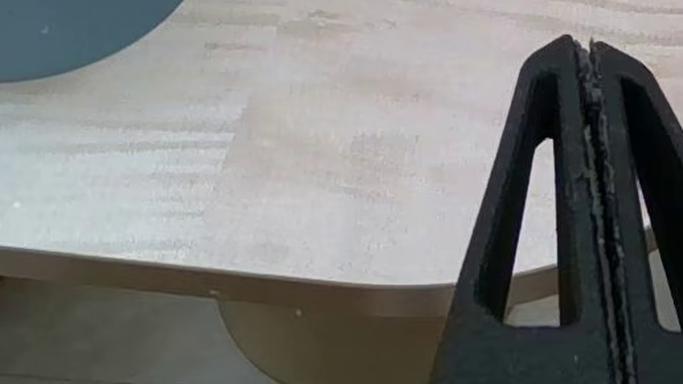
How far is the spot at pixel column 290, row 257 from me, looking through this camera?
27.1 centimeters

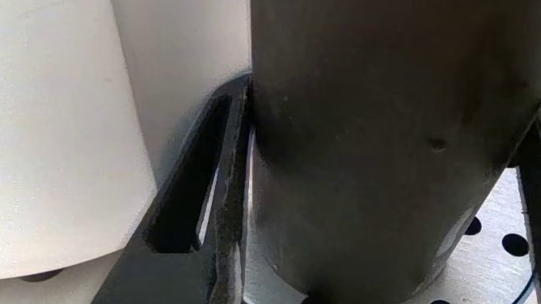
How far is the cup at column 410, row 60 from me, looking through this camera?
8.3 centimeters

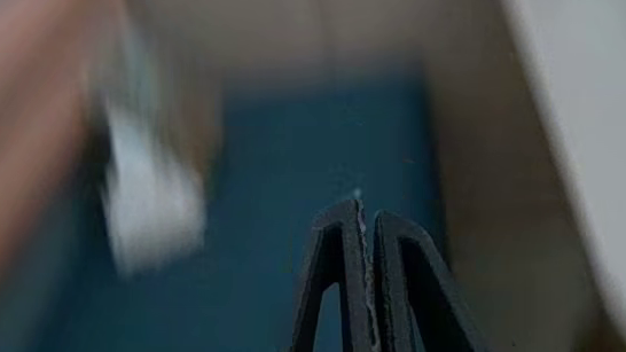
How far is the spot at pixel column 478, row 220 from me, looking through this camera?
176.8 centimeters

